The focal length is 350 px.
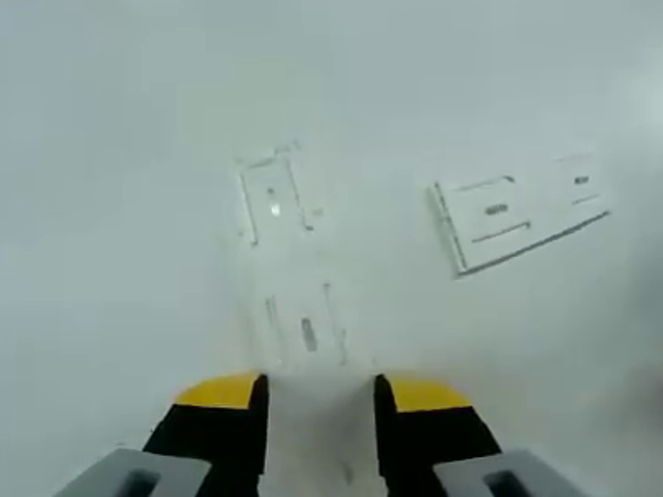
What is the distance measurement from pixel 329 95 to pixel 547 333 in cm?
12.9

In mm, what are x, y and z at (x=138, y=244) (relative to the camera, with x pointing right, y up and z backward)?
(-72, 1, -118)

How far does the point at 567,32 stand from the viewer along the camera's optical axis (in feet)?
0.508

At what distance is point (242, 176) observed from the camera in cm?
12.4

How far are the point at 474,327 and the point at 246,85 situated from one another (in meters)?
0.131

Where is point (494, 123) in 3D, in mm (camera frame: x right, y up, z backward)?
(71, 54, -133)

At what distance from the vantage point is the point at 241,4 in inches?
5.75

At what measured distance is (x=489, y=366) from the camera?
112mm

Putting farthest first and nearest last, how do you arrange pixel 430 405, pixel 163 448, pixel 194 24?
pixel 194 24 → pixel 430 405 → pixel 163 448

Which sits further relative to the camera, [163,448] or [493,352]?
[493,352]

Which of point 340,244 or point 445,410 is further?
point 340,244

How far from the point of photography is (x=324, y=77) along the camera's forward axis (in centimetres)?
13.5

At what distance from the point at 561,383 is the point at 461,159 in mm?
99

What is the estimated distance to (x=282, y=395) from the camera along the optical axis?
109 mm

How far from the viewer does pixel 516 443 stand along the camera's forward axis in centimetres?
10.5

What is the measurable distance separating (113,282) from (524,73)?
209 millimetres

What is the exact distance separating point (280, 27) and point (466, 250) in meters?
0.131

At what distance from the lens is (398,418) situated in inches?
3.38

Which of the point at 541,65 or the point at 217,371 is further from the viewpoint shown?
the point at 541,65

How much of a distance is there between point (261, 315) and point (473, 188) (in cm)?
9.1

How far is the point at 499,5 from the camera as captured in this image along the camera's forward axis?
0.155 meters

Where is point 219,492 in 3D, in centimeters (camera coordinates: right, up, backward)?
(-2.3, -5.1, -5.7)

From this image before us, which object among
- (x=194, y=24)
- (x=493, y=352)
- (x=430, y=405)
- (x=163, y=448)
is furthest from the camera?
(x=194, y=24)
